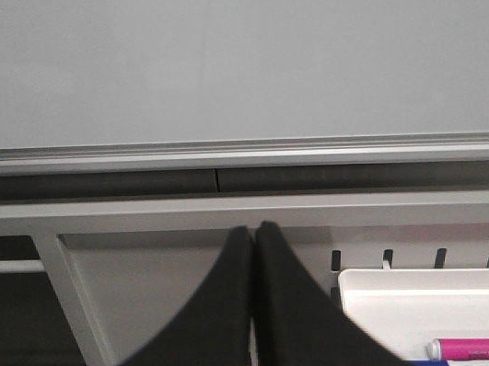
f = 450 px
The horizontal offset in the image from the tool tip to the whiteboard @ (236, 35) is 0.4 inches left.
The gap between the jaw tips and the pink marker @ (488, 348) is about 11.3 inches.
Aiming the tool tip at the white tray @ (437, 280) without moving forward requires 5.7 inches right and 6.4 inches down.
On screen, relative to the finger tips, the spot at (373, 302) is lower.
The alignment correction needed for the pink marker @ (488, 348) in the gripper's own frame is 6.5 inches right and 7.2 inches down.
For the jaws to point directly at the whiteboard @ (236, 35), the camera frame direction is up.
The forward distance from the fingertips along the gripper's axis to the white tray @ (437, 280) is 7.8 inches.
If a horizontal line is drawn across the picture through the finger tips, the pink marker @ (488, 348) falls below it.
